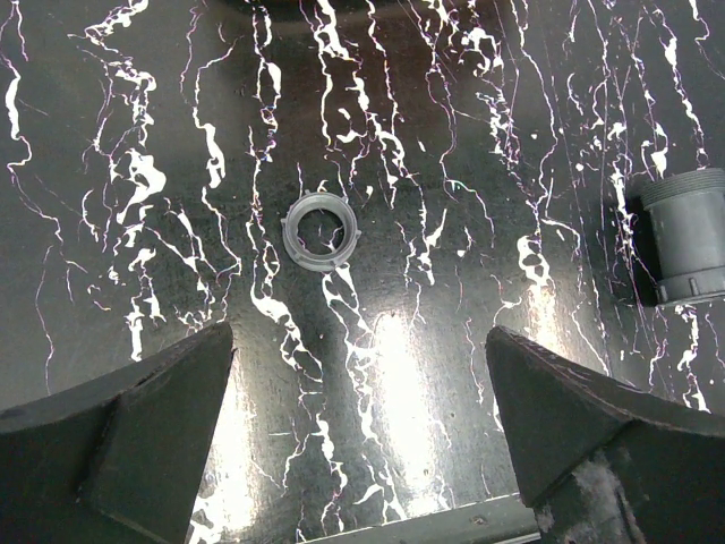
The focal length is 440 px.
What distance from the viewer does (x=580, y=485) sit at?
86mm

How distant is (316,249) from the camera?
0.349 meters

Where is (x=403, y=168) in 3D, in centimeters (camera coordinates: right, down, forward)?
(3.3, -8.9, 36.5)

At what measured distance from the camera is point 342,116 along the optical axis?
36.3 centimetres

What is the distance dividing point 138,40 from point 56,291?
0.679 feet

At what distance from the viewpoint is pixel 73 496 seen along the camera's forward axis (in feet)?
0.224

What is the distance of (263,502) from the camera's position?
322 mm

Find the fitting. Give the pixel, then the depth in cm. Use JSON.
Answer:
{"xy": [687, 231], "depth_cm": 33.9}

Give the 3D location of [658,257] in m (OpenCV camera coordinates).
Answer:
(0.244, -0.015, 0.362)

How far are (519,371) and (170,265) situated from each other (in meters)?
0.286

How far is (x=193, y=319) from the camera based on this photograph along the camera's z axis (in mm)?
330

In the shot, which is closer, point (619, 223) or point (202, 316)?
point (202, 316)

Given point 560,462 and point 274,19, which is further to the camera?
point 274,19

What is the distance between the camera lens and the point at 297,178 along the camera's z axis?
352mm

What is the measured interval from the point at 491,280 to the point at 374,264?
0.320 ft

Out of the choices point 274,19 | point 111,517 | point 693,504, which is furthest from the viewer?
point 274,19

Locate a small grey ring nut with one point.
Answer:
[321, 229]

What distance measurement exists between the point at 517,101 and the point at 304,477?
0.357m

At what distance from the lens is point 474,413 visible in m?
0.349
